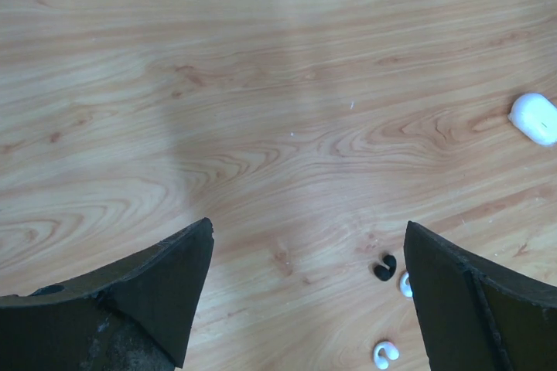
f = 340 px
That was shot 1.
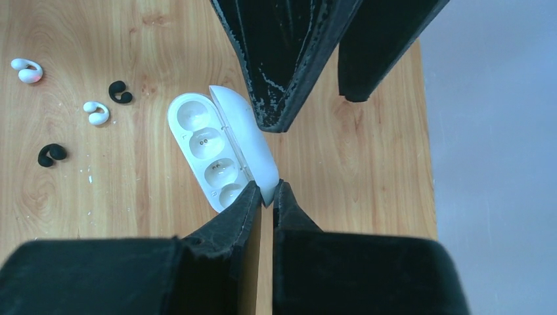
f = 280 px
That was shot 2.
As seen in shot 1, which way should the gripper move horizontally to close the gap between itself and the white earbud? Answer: Right
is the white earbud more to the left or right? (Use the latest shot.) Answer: Left
